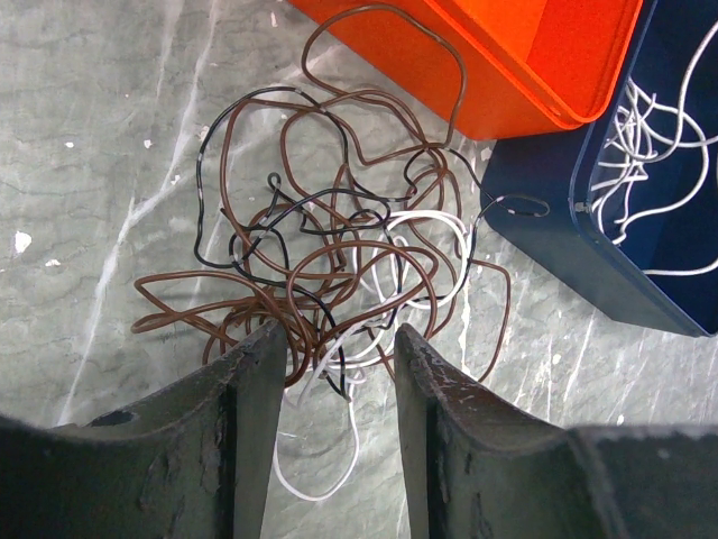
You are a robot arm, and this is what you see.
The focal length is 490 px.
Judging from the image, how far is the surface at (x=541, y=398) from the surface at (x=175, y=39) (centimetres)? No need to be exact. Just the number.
28
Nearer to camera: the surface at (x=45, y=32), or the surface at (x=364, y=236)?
surface at (x=45, y=32)
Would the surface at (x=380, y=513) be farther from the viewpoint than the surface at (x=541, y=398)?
Nope.
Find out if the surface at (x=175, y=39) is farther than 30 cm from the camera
Nope.
